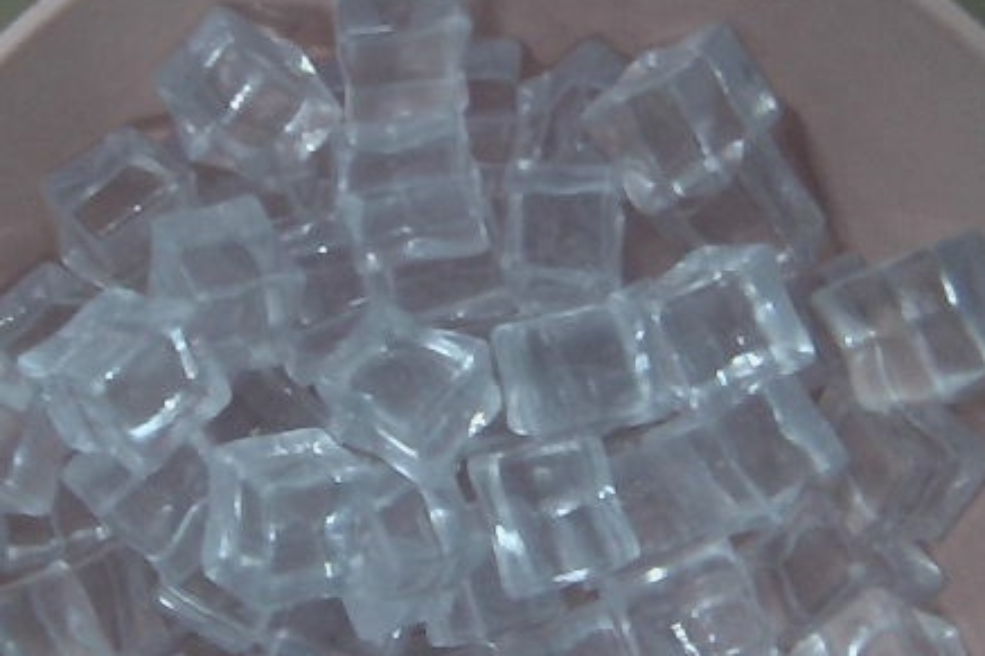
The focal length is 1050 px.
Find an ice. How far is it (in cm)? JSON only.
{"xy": [925, 323], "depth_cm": 18.6}
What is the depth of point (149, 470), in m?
0.186
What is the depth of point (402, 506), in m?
0.192
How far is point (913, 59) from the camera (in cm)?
17.1
